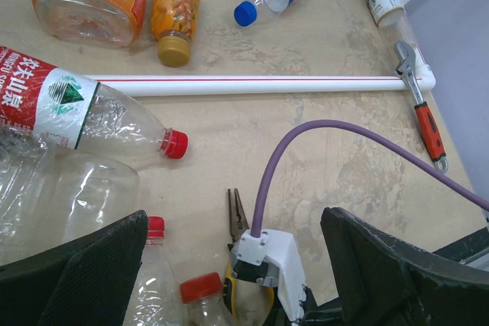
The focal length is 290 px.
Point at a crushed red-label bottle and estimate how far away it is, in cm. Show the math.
Pixel: (26, 94)
Edges: (18, 126), (41, 61)
Size in the image = sqrt((41 - 18)**2 + (126 - 61)**2) = 69 px
True size ~ 6.2 cm
Distance = focal length * true size / size in the image = 290 * 6.2 / 69 = 26.1 cm
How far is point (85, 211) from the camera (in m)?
0.256
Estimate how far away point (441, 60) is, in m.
0.639
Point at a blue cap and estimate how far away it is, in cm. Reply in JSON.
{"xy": [244, 16], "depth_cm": 42.1}
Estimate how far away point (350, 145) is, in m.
0.472
